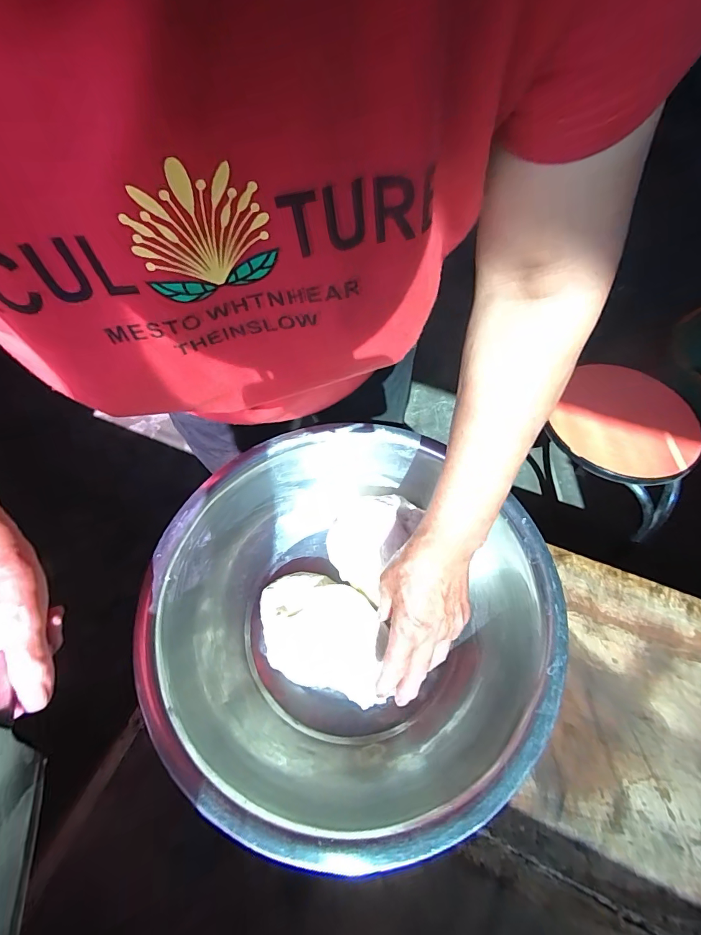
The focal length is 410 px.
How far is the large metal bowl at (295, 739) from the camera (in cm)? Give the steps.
Edge pixels: (355, 423), (355, 877)
Physical size ≈ 47.0 cm
Size in pixels = 877 − 423 = 454 px
Distance = focal length × physical size / size in pixels = 410 × 47.0 / 454 = 42.4 cm
